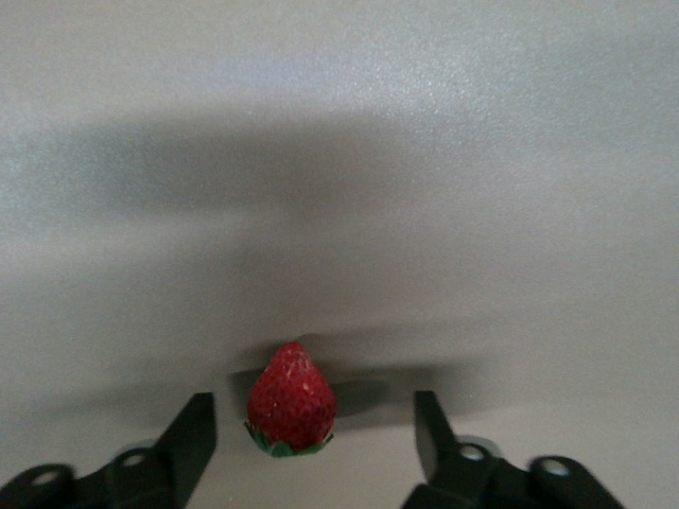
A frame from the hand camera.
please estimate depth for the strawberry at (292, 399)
13.6 cm
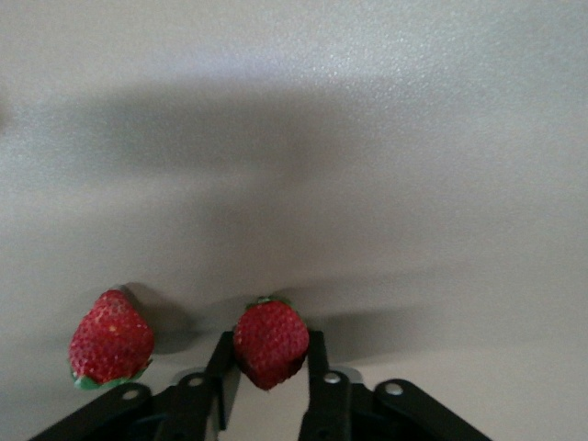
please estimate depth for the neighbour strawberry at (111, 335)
13.8 cm
